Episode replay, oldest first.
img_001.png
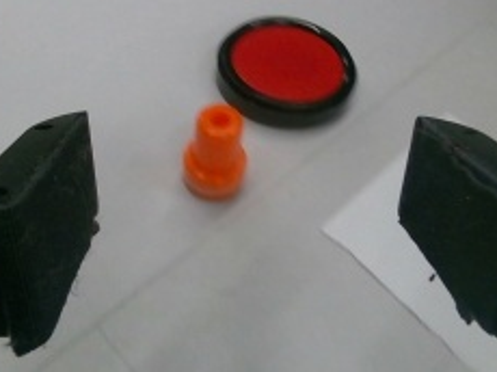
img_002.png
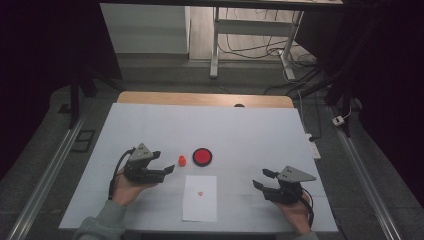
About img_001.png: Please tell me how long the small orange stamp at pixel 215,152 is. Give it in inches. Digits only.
1.5
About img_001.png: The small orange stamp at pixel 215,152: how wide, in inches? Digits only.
1.0
